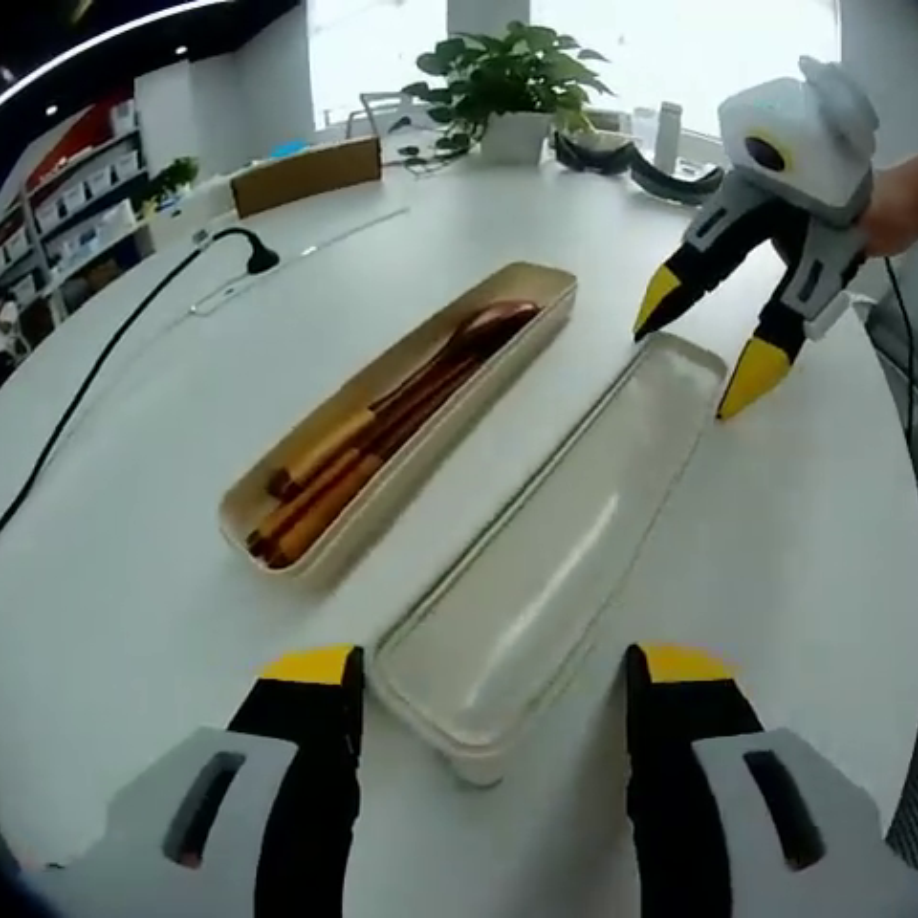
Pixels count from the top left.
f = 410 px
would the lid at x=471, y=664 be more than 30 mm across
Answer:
yep
